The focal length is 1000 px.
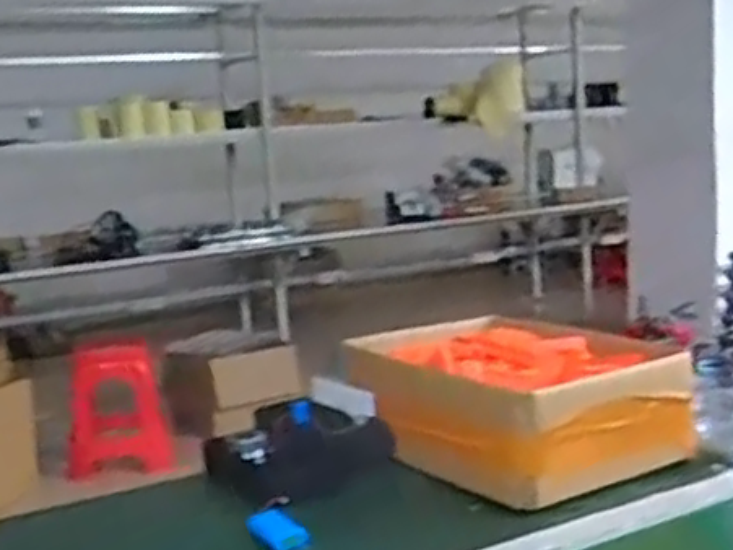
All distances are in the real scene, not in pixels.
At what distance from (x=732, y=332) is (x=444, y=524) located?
2.547 ft

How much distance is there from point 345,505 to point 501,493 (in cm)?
17.9

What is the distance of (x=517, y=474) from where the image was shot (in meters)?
1.04

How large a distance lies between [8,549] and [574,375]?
0.60 metres

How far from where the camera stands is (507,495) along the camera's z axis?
1.05 metres

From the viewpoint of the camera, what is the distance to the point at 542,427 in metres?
1.02

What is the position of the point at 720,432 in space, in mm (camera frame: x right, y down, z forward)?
(425, 189, 1219)

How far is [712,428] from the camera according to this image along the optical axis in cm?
122.7

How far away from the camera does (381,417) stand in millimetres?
1206

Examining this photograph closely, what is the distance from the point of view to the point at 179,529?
41.75 inches

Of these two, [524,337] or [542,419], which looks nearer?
[542,419]

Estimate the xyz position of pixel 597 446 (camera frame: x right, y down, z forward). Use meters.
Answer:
(0.248, 0.185, 1.083)

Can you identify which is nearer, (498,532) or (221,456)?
(498,532)

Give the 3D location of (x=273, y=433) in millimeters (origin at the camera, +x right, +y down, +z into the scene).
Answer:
(-113, 193, 1211)

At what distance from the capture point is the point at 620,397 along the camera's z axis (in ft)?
3.45

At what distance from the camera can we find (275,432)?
1212 mm

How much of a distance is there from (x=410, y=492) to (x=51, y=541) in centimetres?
39.2

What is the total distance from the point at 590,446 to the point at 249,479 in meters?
0.40

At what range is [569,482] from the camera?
41.66 inches

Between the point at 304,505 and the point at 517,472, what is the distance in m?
0.25
